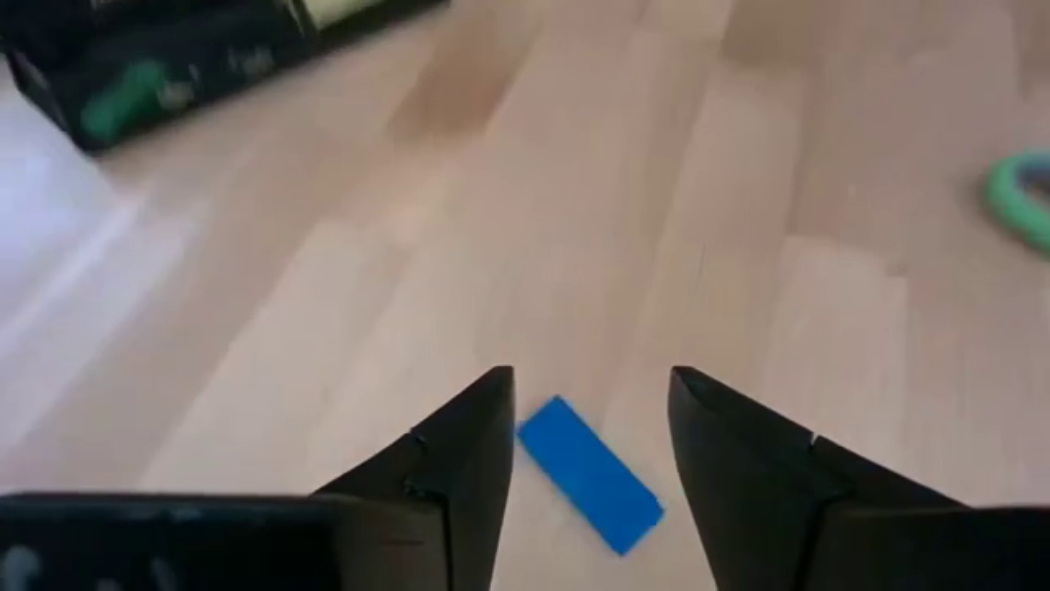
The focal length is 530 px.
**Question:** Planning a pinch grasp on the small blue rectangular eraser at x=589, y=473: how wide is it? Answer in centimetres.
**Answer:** 2.0 cm

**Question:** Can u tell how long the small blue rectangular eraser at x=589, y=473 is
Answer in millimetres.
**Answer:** around 50 mm

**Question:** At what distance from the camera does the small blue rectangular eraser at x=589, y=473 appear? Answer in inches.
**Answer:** Somewhere near 6.6 in.

